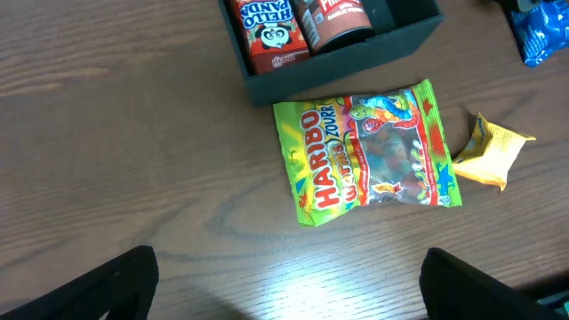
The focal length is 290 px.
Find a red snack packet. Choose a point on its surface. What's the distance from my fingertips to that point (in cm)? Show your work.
Where the fingertips would meet: pixel (284, 262), depth ~ 9.5 cm
Red snack packet: pixel (276, 41), depth ~ 29.6 cm
Ahead = object depth - fingertip depth = 29.6 - 9.5 = 20.1 cm
Right of the fingertips ~ -1.1 cm
Down from the fingertips ~ -15.6 cm
Straight-line distance = sqrt(ahead**2 + right**2 + down**2) = sqrt(20.1**2 + (-1.1)**2 + (-15.6)**2) = 25.5 cm
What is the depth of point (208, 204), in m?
0.329
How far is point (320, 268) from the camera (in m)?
0.319
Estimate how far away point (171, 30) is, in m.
0.355
